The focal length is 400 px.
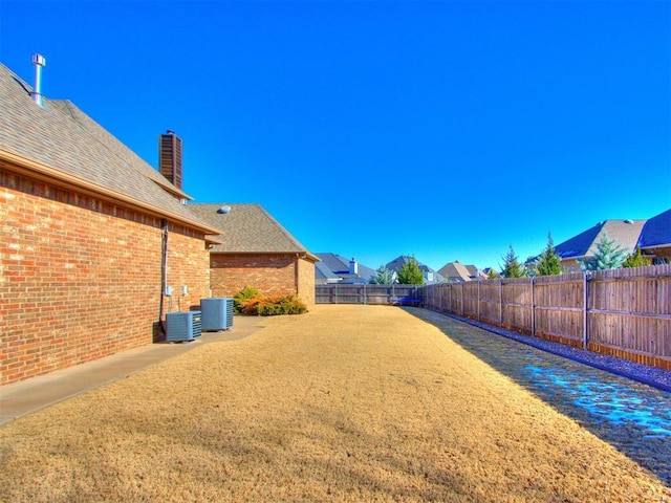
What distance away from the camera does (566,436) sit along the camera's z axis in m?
3.86

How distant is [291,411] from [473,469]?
2.18 meters

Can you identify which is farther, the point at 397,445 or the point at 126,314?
the point at 126,314

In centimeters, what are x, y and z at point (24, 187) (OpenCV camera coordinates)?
(-470, -97, 603)

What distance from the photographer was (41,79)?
9.45 metres

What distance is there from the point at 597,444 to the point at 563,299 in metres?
6.94

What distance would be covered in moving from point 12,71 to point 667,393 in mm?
14542

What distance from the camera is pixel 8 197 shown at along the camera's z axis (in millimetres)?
5727

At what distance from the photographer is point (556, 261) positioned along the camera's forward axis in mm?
19516

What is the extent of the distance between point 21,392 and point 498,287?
1337 cm

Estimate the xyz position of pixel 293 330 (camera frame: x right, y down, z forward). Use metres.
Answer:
(-1.34, 2.50, 12.62)

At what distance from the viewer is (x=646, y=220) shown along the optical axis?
86.6 feet

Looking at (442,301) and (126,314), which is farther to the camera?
(442,301)

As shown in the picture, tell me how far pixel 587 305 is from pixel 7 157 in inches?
427

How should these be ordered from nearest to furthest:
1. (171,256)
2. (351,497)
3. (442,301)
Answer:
(351,497) → (171,256) → (442,301)

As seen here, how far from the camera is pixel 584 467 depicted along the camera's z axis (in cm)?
319

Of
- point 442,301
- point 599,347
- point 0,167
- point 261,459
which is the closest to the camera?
point 261,459

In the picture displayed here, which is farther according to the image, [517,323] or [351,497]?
[517,323]

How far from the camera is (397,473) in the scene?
3104mm

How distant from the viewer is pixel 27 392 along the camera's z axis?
5.30 meters

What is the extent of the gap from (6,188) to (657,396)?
9.40m

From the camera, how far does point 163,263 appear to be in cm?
1023

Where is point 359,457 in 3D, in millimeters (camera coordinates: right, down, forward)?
(201, 1753, 3395)
